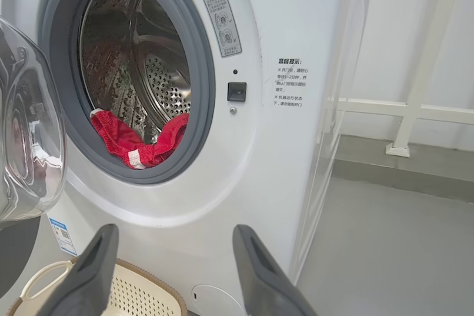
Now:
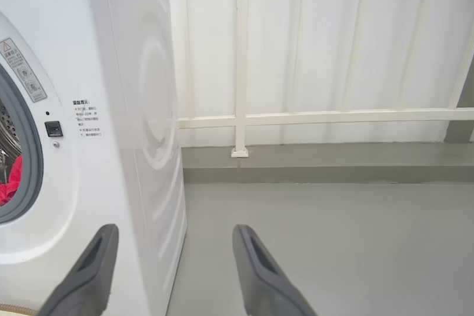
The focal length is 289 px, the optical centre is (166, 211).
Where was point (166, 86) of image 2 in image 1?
[353, 55]
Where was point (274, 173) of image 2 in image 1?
[440, 183]
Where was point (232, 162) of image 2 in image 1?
[386, 160]
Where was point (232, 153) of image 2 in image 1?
[388, 150]
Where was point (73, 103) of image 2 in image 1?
[279, 61]
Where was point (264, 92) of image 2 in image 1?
[453, 79]
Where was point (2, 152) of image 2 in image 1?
[143, 111]
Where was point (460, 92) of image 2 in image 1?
out of view
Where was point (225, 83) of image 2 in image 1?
[400, 61]
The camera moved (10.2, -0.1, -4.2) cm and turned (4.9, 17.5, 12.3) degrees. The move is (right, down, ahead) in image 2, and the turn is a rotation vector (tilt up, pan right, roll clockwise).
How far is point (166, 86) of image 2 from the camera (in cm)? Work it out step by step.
Match in image 1: (353, 55)
Lens distortion: too large to triangulate
Depth ≈ 63.4 cm
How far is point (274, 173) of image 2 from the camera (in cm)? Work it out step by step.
Match in image 1: (440, 183)
Lens distortion: too large to triangulate
Depth ≈ 115.5 cm
